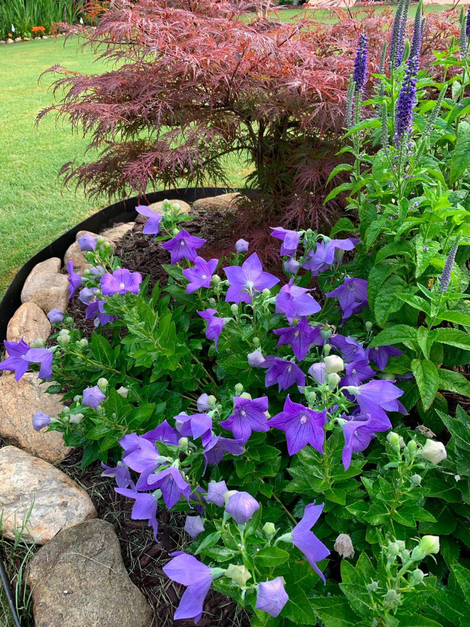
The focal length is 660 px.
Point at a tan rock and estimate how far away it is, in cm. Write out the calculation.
Location: (46, 291)
Endpoints: (22, 288), (68, 294)
Apparent size = sqrt((68 - 22)^2 + (294 - 288)^2) = 46 px
Physical size ≈ 15.0 cm
Distance = focal length * physical size / apparent size = 660 * 15.0 / 46 = 215.2 cm
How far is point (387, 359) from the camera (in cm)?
132.3
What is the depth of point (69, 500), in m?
1.473
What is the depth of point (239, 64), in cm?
170.4
